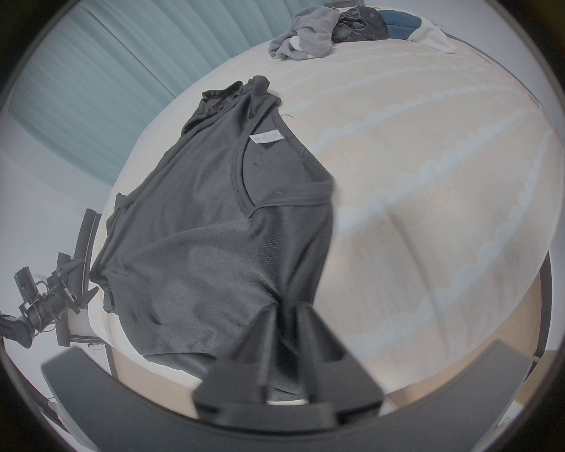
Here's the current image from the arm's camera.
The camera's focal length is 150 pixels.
Guess how far the spot at [172, 240] is from the lens.
A) 14 centimetres
B) 24 centimetres

A)

distance from camera to the spot at [374, 119]?
A) 8 centimetres
B) 12 centimetres

B)

Measure the spot at [381, 308] to the spot at [374, 119], straight line.
A) 8 centimetres
B) 16 centimetres

B)

Can you estimate how far the spot at [182, 160] is from the spot at [339, 257]?
A) 49 centimetres
B) 26 centimetres
C) 174 centimetres
D) 92 centimetres

B)

is the spot at [381, 308] closer than 4.9 centimetres to the camera
A) Yes
B) No

B)

What depth would a depth sensor at the camera report for the spot at [182, 160]?
A) 41 centimetres
B) 10 centimetres
C) 21 centimetres
D) 5 centimetres

C)

